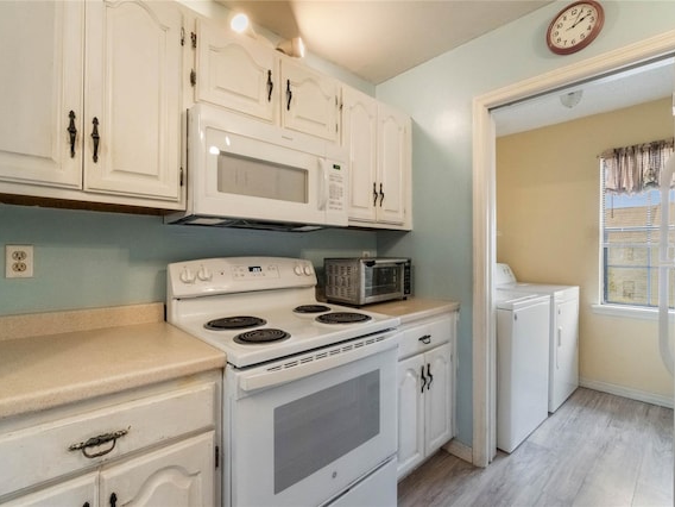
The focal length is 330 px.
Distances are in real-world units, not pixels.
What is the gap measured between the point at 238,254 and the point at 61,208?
759mm

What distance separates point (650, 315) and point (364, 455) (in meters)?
2.95

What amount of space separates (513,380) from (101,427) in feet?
6.98

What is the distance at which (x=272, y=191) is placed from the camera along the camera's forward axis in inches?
59.0

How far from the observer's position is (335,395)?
1272mm

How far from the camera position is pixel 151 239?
60.0 inches

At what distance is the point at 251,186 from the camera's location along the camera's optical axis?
1431 mm

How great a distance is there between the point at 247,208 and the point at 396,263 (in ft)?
3.47

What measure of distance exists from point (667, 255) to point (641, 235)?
2444 mm

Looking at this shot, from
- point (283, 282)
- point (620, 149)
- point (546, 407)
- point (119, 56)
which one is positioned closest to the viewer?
point (119, 56)

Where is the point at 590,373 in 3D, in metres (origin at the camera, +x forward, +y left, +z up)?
(3.08, -2.37, -1.12)

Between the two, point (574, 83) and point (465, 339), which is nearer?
point (574, 83)

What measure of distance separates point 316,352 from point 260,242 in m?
0.90

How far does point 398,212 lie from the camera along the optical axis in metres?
2.21

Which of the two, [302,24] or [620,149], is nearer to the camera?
[302,24]

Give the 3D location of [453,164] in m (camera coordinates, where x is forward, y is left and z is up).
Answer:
(2.08, -0.73, 0.56)

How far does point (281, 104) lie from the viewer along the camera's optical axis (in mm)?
1623

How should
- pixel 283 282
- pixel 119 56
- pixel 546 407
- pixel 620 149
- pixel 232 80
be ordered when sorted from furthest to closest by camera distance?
pixel 620 149
pixel 546 407
pixel 283 282
pixel 232 80
pixel 119 56

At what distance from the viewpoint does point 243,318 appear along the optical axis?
1479 millimetres

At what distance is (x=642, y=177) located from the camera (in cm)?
279

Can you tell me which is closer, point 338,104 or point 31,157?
point 31,157

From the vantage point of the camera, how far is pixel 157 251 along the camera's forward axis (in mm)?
1540

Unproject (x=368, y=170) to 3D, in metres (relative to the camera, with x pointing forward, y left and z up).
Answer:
(2.03, -0.19, 0.51)
